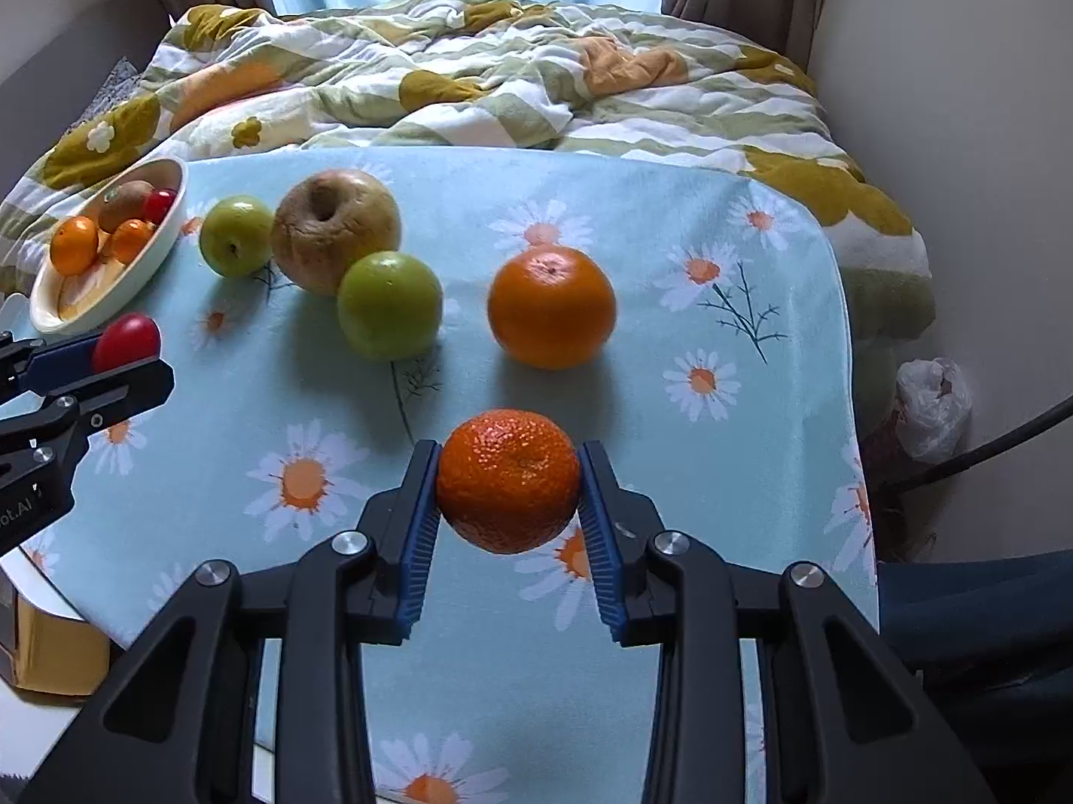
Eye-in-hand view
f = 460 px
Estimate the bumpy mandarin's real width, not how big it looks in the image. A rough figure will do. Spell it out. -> three centimetres
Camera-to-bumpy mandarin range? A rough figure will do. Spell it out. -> ten centimetres
